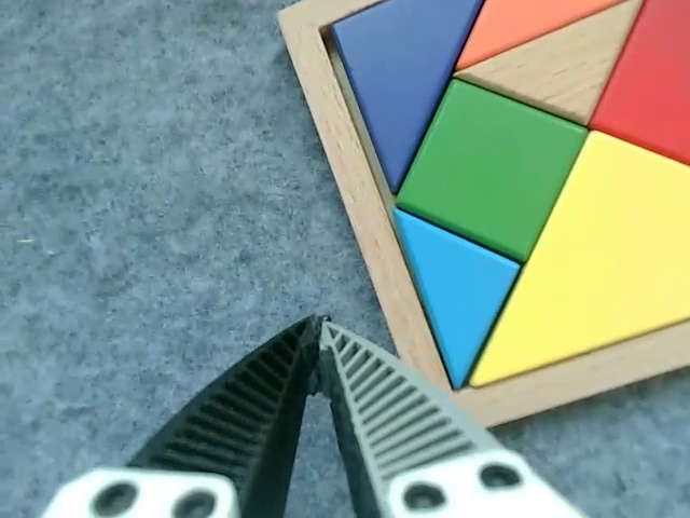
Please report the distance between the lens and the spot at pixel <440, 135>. About 120 millimetres.
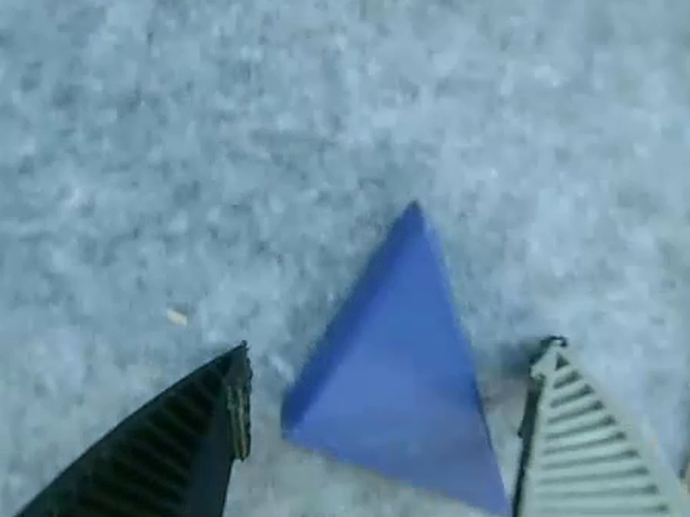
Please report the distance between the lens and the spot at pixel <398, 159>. About 104 millimetres.
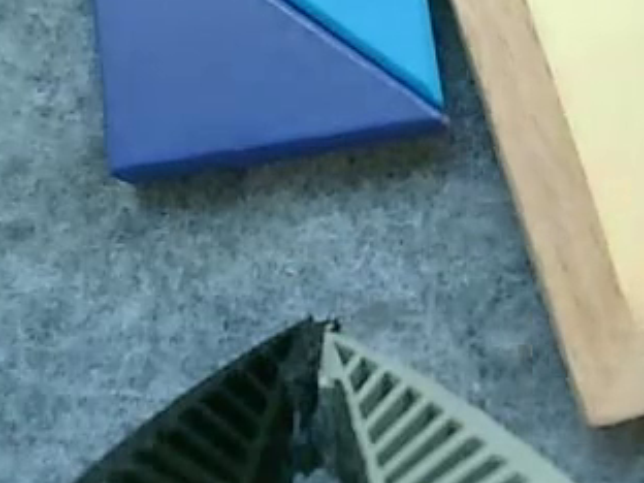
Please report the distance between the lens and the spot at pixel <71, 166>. About 141 millimetres.
